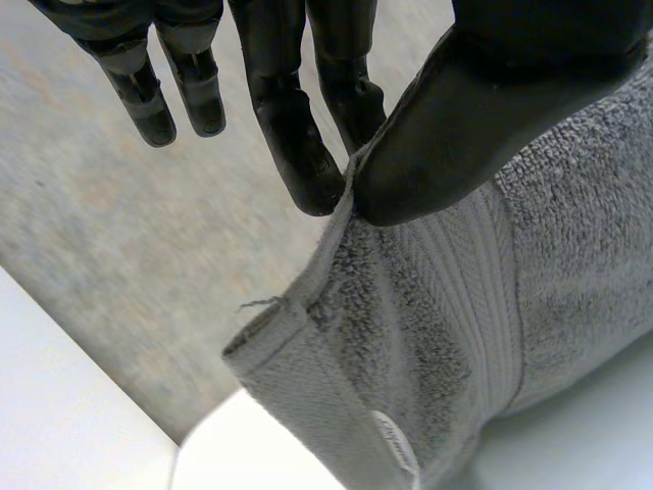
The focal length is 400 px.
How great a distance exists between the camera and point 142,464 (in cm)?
56.2

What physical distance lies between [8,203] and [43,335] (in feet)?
0.698

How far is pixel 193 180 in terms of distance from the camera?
678 millimetres

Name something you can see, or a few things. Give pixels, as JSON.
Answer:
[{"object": "towel", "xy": [439, 338]}, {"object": "small white label", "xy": [393, 442]}]

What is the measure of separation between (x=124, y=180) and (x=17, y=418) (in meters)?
0.367

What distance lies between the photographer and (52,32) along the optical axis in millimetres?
612

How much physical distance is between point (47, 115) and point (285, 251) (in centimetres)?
43.2

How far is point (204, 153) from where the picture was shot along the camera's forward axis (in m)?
0.679

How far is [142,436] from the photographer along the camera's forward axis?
2.031 feet

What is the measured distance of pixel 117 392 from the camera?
0.653 metres

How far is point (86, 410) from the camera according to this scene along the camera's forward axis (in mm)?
548

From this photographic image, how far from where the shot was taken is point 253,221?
0.708 m

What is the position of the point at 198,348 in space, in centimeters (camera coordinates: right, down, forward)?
(-22.7, 17.7, 70.5)

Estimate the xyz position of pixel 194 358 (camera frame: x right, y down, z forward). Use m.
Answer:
(-0.235, 0.195, 0.704)

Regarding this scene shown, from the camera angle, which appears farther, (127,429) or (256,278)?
(256,278)

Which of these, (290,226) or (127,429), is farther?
(290,226)

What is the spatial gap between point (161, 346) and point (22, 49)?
0.511 meters
